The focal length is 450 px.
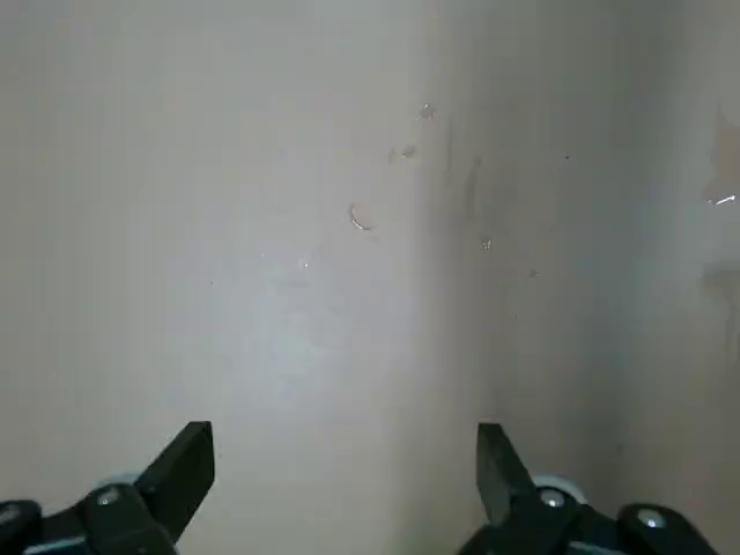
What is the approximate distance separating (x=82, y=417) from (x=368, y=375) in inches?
15.74

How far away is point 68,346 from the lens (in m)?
0.596

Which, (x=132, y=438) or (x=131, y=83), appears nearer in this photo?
(x=131, y=83)

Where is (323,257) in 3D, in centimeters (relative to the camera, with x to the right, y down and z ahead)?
(-6.2, -3.4, 56.8)

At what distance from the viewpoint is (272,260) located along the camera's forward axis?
570 mm

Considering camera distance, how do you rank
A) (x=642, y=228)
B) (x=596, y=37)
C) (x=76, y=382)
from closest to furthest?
(x=596, y=37) → (x=642, y=228) → (x=76, y=382)

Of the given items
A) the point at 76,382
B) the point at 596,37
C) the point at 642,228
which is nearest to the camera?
the point at 596,37

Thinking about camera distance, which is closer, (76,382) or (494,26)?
(494,26)

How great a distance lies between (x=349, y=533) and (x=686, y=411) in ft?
1.605

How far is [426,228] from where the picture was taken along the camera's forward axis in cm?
55.9

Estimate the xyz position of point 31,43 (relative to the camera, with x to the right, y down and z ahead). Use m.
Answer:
(-0.405, -0.287, 0.531)

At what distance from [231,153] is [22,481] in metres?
0.552

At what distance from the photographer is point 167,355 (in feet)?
1.953

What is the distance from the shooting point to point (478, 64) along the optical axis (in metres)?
0.525

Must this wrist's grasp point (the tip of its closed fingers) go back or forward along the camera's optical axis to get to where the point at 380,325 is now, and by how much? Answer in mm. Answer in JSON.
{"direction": "forward", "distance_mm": 426}

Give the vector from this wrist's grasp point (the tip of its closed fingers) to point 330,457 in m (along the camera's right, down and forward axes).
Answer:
(-0.049, 0.188, 0.459)

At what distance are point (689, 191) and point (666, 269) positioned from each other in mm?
99

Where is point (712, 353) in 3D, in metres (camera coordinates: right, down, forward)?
(0.444, 0.090, 0.578)

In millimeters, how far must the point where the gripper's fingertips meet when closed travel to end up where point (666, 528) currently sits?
96

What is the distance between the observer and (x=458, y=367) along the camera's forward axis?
589 mm

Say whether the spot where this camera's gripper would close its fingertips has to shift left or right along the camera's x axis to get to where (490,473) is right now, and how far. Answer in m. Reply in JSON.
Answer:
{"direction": "right", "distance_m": 0.041}

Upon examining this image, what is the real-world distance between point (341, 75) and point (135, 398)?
0.500m

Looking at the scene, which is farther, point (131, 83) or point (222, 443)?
point (222, 443)

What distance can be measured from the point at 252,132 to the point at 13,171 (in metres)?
0.307

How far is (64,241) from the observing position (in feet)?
1.874

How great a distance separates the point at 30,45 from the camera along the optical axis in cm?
53.1

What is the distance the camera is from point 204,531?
0.640 meters
